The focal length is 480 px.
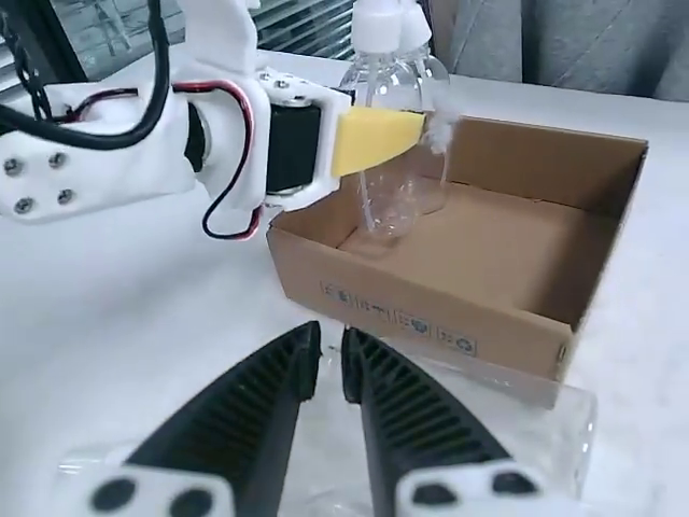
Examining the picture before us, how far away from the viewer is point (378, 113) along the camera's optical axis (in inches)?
8.09

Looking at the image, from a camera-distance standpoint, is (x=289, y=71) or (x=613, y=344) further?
(x=289, y=71)

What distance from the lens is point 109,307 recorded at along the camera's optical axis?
317 millimetres

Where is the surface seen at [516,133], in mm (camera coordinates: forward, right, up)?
(313, 104, 81)

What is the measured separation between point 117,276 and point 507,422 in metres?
0.27

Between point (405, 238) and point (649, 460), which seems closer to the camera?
point (649, 460)

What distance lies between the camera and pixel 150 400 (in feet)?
0.85

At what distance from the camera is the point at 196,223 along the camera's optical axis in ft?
1.24

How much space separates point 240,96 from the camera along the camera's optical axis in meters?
0.16

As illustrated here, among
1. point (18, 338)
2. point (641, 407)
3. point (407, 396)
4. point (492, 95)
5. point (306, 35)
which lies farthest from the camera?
point (306, 35)

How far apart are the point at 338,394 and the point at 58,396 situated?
158 millimetres

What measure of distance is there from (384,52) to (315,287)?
12.5cm

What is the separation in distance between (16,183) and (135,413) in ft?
0.53

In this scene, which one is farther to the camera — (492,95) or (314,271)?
(492,95)

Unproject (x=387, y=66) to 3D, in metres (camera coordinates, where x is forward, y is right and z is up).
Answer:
(0.234, 0.016, 0.093)

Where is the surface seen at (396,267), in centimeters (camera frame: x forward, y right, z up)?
(30.4, 2.7, -0.6)

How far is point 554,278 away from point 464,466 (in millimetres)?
222

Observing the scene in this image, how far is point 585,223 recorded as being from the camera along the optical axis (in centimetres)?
31.0

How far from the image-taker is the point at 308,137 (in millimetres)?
182

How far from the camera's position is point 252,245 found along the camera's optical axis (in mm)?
345

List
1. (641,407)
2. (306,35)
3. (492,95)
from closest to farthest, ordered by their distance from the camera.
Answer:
(641,407) → (492,95) → (306,35)

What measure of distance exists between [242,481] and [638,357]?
0.739 feet

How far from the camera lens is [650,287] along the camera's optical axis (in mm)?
270
